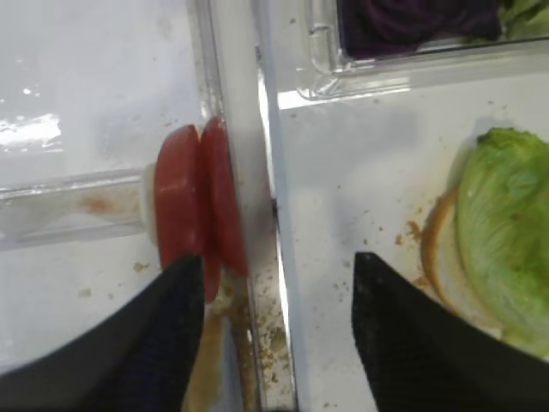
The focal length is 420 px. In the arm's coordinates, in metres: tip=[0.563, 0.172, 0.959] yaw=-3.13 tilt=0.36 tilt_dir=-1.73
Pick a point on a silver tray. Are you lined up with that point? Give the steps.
Silver tray: at (267, 197)
Going straight down, the gripper lands at: (262, 228)
Offset right in the image ≈ 0.003 m
Offset up in the image ≈ 0.018 m
Image right, in the arm's axes = (cos(yaw), sin(yaw)) = (cos(-3.13), sin(-3.13)) = (-1.000, -0.012)
Image up, in the arm's axes = (-sin(yaw), cos(yaw)) = (0.012, -1.000)
Move = offset right × image right + offset up × image up = 0.003 × (-1.000, -0.012) + 0.018 × (0.012, -1.000) = (-0.003, -0.018) m
Goal = tip + move = (0.563, 0.172) + (-0.003, -0.018) = (0.560, 0.154) m
Length of the move = √((-0.003)² + (-0.018)²) = 0.018 m
Lined up (within 0.02 m)? 0.018 < 0.02, so yes
